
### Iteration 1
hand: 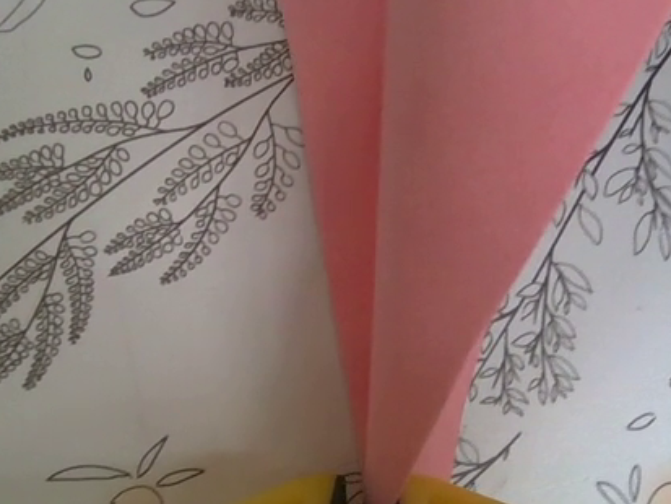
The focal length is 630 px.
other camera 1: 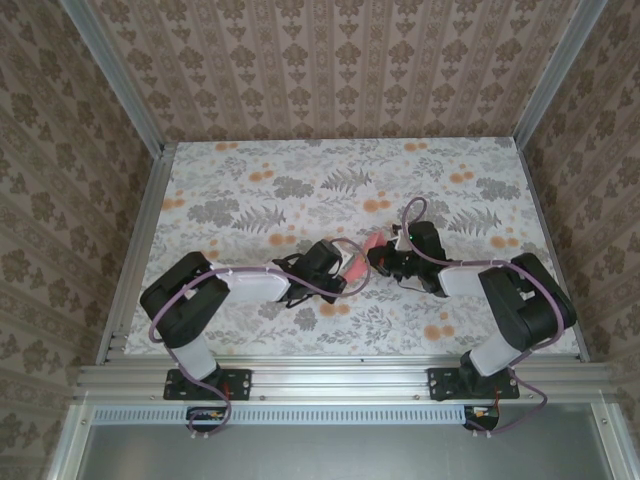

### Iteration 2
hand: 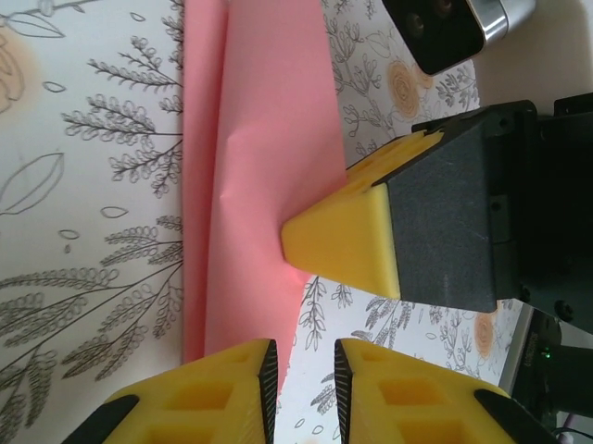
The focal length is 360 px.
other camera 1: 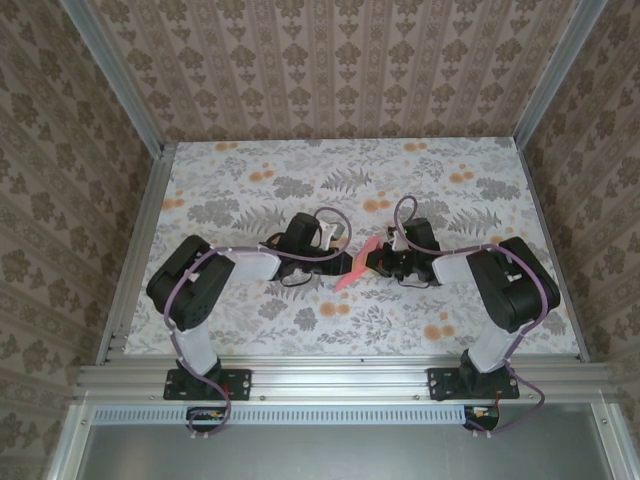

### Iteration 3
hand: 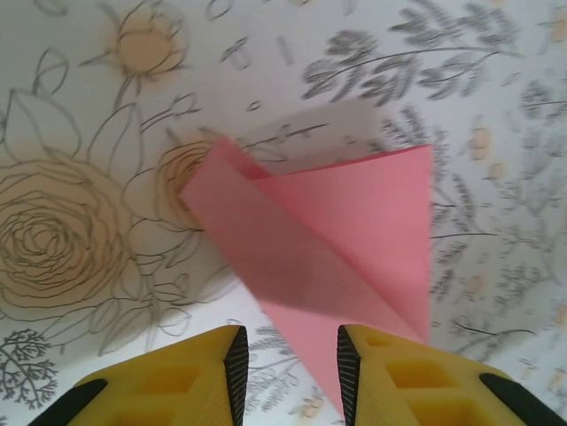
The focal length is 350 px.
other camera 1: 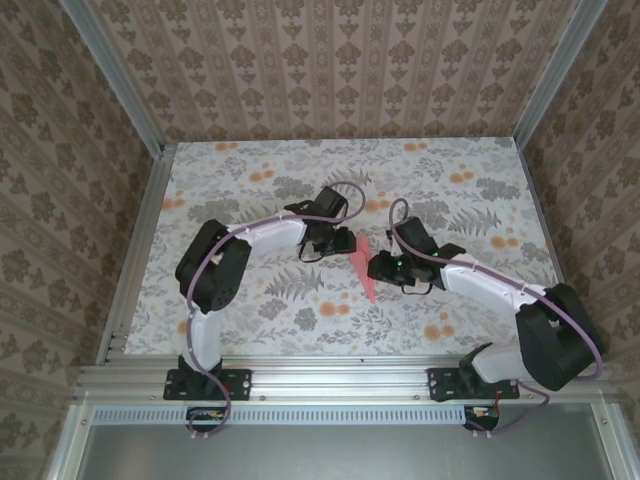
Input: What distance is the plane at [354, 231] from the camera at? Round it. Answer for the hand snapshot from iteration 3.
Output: The distance between the lens and the plane at [354, 231] is 12 cm.
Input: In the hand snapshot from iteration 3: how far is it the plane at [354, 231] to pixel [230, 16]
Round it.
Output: Straight-line distance, the plane at [354, 231] to pixel [230, 16]: 8 cm.
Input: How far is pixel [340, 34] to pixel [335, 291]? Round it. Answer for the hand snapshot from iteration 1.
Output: Pixel [335, 291] lies at a distance from pixel [340, 34] of about 4 cm.
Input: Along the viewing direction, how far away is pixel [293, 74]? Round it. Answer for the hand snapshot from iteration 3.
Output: Pixel [293, 74] sits 11 cm from the camera.
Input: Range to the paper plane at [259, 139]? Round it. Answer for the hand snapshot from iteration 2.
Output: The paper plane at [259, 139] sits 12 cm from the camera.
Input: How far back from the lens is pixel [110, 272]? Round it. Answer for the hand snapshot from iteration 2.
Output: Along the camera's viewing axis, pixel [110, 272] is 10 cm out.
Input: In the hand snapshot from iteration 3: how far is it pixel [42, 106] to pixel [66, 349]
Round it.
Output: distance from pixel [42, 106] to pixel [66, 349] is roughly 6 cm
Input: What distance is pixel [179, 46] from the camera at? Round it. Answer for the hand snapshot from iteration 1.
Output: Pixel [179, 46] is at a depth of 11 cm.
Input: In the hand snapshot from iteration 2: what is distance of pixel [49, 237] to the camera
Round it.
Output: From where the picture was taken, pixel [49, 237] is about 9 cm away.
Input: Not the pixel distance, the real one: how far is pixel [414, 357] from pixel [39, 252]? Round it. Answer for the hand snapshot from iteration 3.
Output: Going straight from pixel [414, 357] to pixel [39, 252] covers 9 cm.
